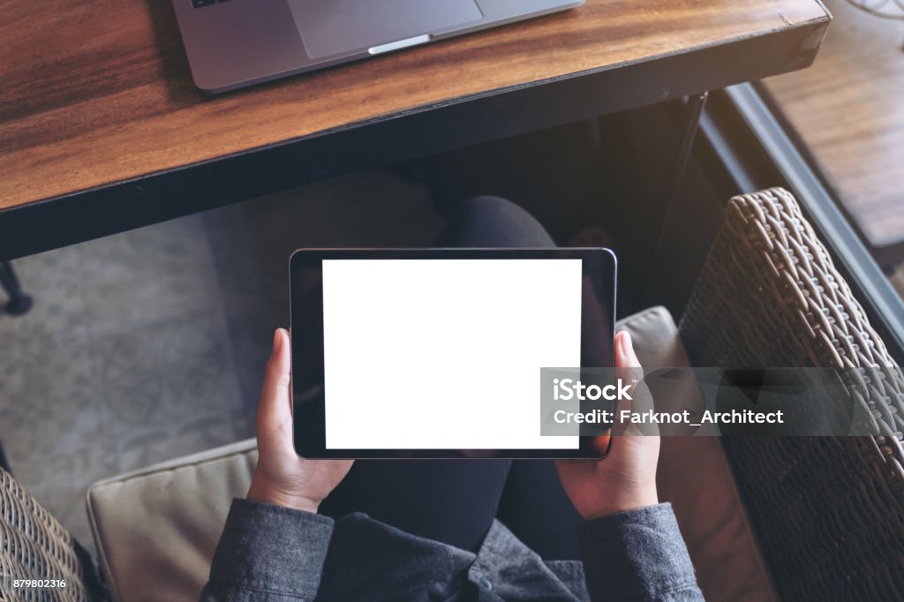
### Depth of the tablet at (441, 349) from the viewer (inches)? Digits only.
29.5

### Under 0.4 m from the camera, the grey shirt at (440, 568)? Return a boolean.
false

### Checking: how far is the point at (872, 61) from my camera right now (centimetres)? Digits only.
98.8

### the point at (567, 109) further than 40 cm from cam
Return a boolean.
true

